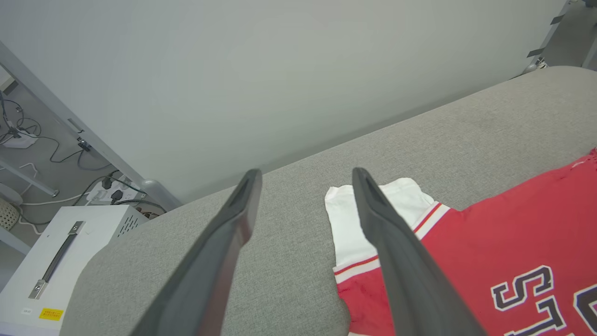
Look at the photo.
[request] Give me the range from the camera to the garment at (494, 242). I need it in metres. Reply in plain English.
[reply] The depth of the garment at (494, 242) is 0.230 m.
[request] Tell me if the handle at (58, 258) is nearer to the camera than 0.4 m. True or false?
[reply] false
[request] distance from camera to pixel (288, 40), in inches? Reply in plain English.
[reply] From the viewpoint of this photo, pixel (288, 40) is 14.3 in away.
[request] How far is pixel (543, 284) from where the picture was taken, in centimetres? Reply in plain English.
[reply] From the lens, pixel (543, 284) is about 19.6 cm away.
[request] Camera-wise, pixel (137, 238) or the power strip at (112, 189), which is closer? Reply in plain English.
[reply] Of the two, pixel (137, 238) and the power strip at (112, 189), the one nearest the camera is pixel (137, 238).
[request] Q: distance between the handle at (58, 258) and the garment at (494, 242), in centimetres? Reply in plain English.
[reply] A straight line from the handle at (58, 258) to the garment at (494, 242) would be 85.5 cm long.
